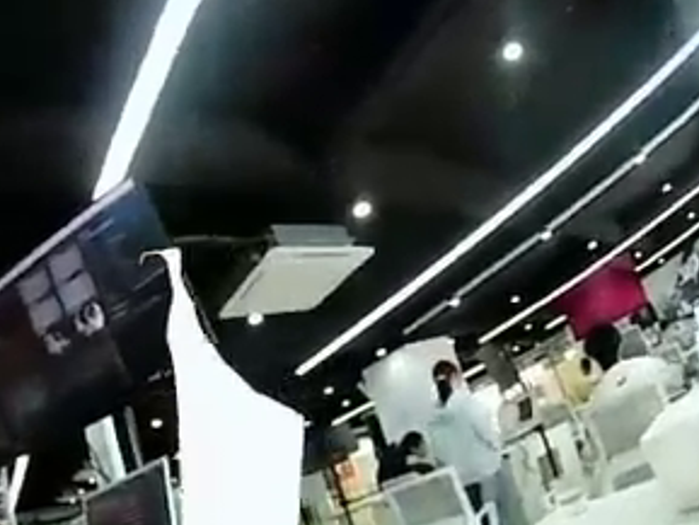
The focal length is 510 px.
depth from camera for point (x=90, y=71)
approx. 7 ft
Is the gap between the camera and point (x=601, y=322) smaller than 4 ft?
no
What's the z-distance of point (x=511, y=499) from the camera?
approx. 10 ft
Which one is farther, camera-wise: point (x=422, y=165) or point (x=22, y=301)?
point (x=422, y=165)
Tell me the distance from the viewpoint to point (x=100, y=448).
approx. 10 ft
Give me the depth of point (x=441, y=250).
approx. 15 ft
